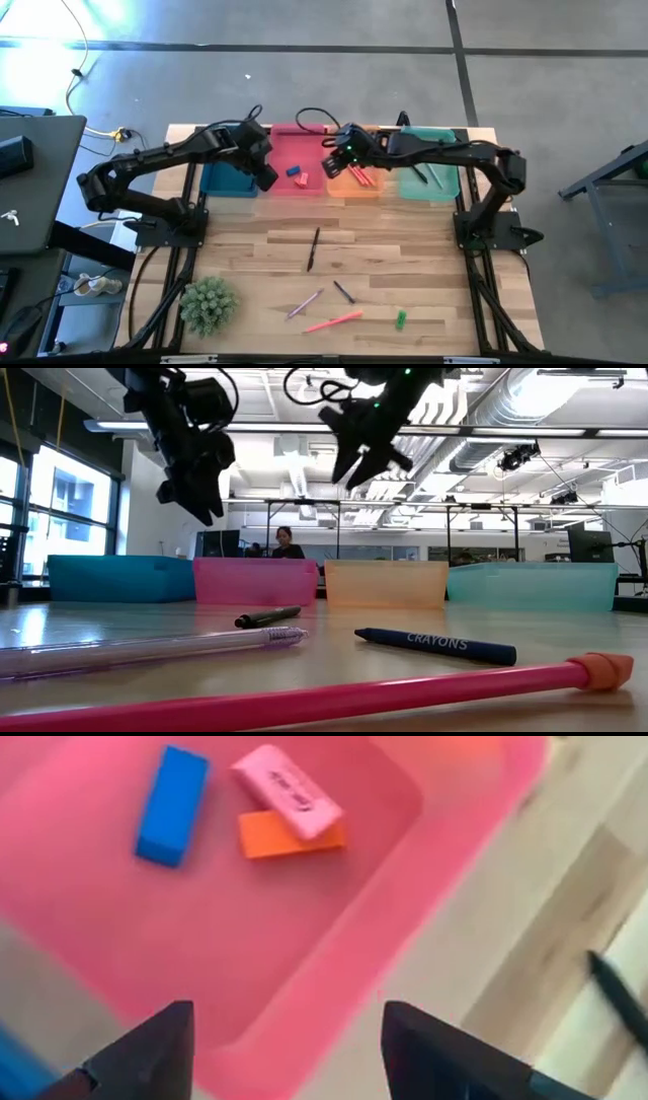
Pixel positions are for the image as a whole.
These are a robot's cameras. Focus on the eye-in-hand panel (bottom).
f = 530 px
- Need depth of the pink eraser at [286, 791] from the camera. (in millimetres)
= 234
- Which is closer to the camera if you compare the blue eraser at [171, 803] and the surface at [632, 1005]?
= blue eraser at [171, 803]
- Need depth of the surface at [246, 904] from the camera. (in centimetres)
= 23.6
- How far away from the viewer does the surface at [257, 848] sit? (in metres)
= 0.232
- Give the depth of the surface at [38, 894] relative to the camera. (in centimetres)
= 20.6
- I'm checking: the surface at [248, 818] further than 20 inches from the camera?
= Nope
